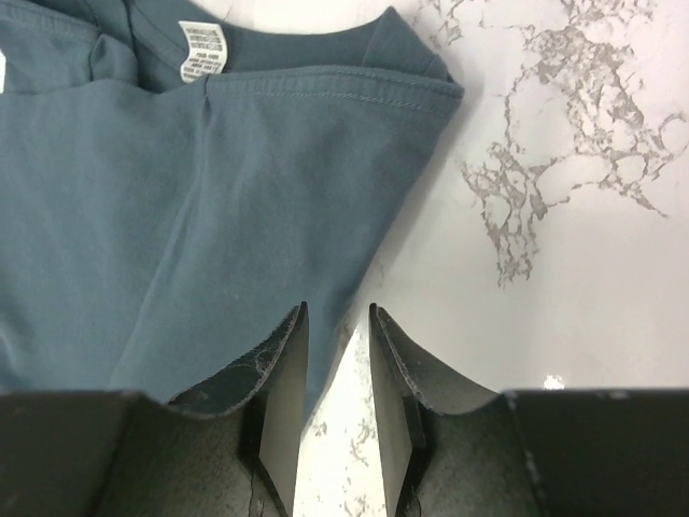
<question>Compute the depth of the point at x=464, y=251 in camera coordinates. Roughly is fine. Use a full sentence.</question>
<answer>Along the camera's viewing axis, the point at x=464, y=251 is 0.16 m out.</answer>
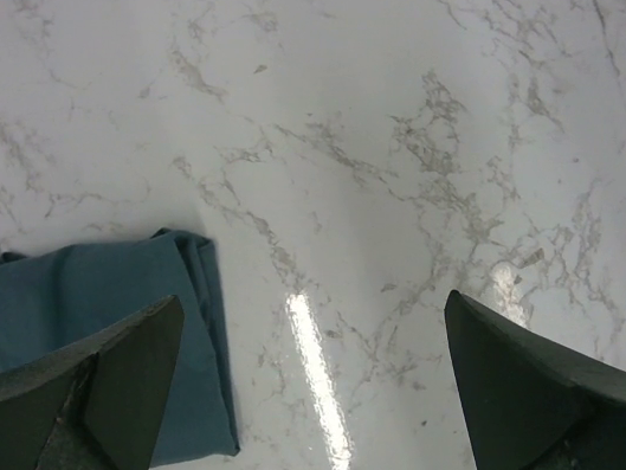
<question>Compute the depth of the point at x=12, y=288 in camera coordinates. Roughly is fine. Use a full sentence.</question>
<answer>Along the camera's viewing axis, the point at x=12, y=288 is 0.40 m out.</answer>
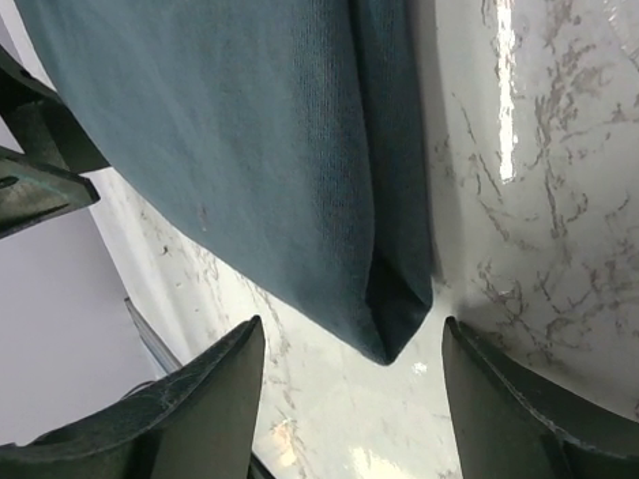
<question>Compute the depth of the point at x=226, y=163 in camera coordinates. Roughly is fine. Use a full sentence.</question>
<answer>Along the camera's viewing axis, the point at x=226, y=163 is 0.16 m out.</answer>
